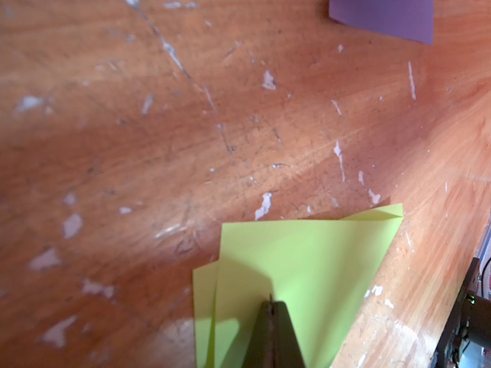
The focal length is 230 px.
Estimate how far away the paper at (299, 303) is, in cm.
11.2
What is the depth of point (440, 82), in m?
0.212
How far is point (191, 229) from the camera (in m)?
0.074
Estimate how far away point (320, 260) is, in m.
0.116
